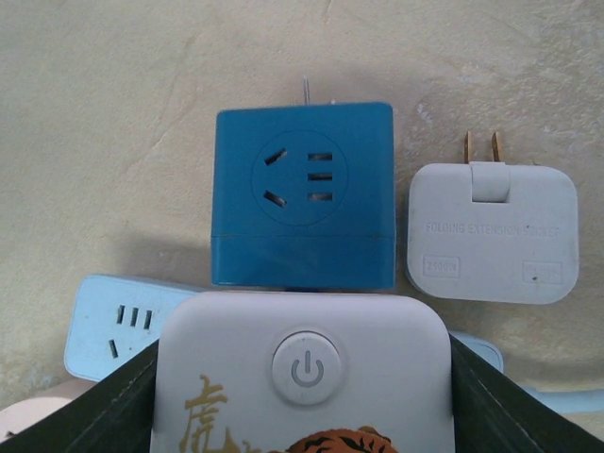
Q: Of the two, the surface at (335, 388) and the surface at (202, 189), which is closest to the camera?
A: The surface at (335, 388).
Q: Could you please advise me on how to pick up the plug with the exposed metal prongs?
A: Please hold it by its plastic body and avoid pressing on the prongs, so they don't bend.
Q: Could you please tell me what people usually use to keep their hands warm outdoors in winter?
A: Gloves or mittens.
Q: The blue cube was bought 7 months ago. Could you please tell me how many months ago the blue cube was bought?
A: The blue cube was bought 7 months ago.
Q: What's the depth to the surface at (132, 195), in cm? A rough figure will do. Say it as you would aloud.
A: Nineteen centimetres.
Q: Which one is less deep in the scene, the dark blue cube socket near (302, 194) or the white folding plug near (491, 230)?
A: The dark blue cube socket.
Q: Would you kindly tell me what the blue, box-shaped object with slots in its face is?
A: A cube-shaped power socket.
Q: What's the camera's distance to the white adapter near (302, 377), in cm? A rough figure will do. Say it as you would aloud.
A: Six centimetres.
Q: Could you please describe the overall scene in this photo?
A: Several electrical items are lying on a worn, beige surface, including a blue cube with outlets, a whitish plug with metal prongs and a pale blue piece with slots. In the foreground is a white device with a power symbol, a golden Chinese character and part of a tiger picture. Dark parts, probably belonging to the gripper, can be seen on either side of it.
